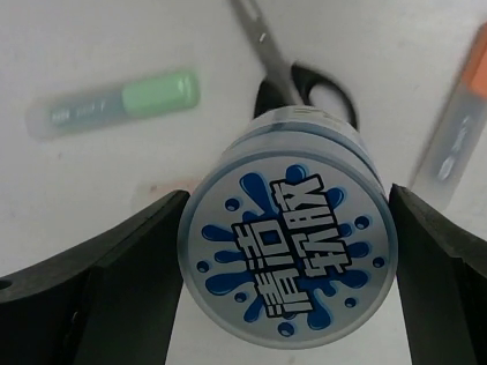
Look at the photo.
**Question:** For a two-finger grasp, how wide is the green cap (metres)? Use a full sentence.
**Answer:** In reality, the green cap is 0.022 m wide.

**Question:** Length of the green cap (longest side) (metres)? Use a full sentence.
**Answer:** In the real world, the longest dimension of the green cap is about 0.048 m.

